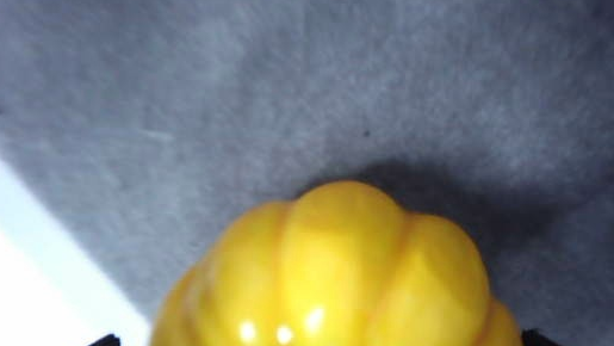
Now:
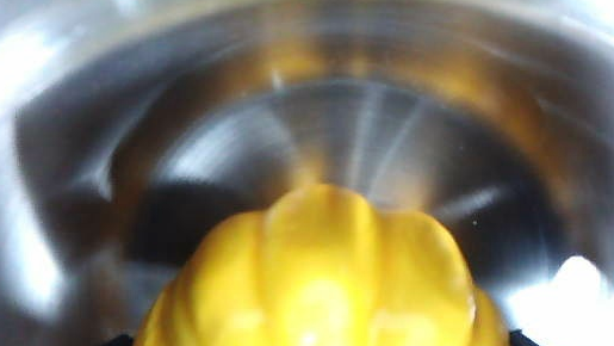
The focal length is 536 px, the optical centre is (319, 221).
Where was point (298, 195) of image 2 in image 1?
moved
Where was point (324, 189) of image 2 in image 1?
moved
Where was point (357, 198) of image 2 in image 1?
moved
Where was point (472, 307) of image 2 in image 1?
moved
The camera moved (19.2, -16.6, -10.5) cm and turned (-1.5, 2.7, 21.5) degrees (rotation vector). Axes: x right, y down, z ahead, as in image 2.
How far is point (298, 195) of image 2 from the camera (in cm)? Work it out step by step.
Match in image 1: it moved, so can't triangulate
Estimated depth ≈ 10.4 cm
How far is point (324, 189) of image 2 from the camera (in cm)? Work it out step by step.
Match in image 1: it moved, so can't triangulate
Estimated depth ≈ 10.4 cm
